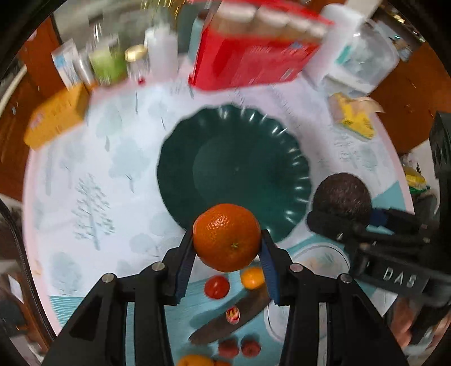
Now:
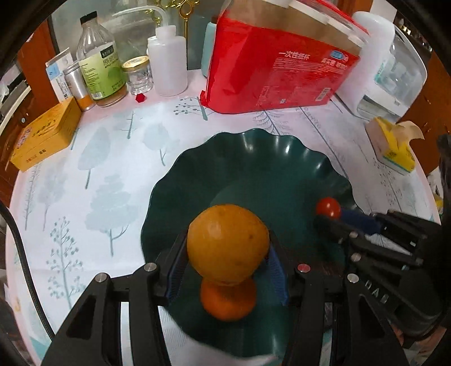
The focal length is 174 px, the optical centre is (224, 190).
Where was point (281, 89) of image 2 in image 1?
[250, 73]
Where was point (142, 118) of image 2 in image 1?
[145, 97]
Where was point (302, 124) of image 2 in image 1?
[267, 98]
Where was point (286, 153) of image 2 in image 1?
[250, 119]
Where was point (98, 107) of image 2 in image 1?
[103, 89]
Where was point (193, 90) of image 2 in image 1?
[183, 72]
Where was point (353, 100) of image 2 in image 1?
[316, 78]
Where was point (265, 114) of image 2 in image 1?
[238, 90]
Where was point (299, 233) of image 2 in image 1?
[258, 170]
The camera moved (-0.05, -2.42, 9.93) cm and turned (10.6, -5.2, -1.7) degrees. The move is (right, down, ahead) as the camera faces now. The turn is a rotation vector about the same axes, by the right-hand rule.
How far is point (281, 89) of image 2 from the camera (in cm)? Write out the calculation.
Same point in image 1: (250, 73)
Lens distortion: too large to triangulate
Depth ≈ 21.5 cm
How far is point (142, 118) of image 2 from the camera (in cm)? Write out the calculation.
Same point in image 1: (145, 97)
Lens distortion: too large to triangulate
Depth ≈ 23.0 cm
